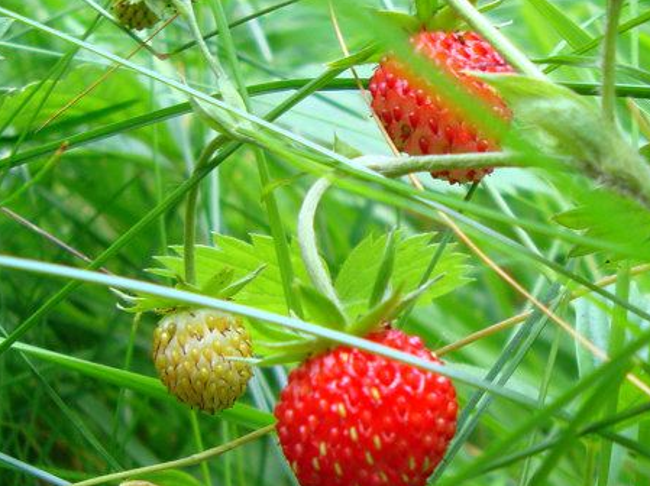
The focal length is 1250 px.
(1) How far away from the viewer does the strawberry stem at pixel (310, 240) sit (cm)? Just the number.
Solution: 8.7
